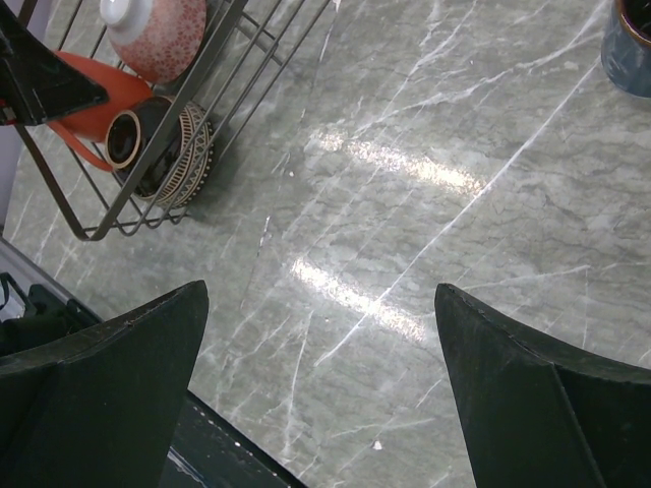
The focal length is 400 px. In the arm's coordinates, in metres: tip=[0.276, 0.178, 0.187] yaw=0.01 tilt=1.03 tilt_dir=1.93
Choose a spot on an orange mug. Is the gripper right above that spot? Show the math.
Orange mug: pixel (127, 90)
Going straight down, the gripper lands at: (443, 278)
Error right in the image ≈ -0.301 m
Error up in the image ≈ 0.190 m
Image right, in the arm's axes = (cos(yaw), sin(yaw)) = (cos(0.01), sin(0.01)) = (1.000, 0.010)
Image up, in the arm's axes = (-sin(yaw), cos(yaw)) = (-0.010, 1.000)
Move = error right × image right + error up × image up = -0.301 × (1.000, 0.010) + 0.190 × (-0.010, 1.000) = (-0.303, 0.187) m
Goal = tip + move = (0.276, 0.178) + (-0.303, 0.187) = (-0.027, 0.365) m
Distance to move = √((-0.303)² + 0.187²) = 0.356 m
Lined up (within 0.02 m)? 0.356 ≥ 0.02, so no
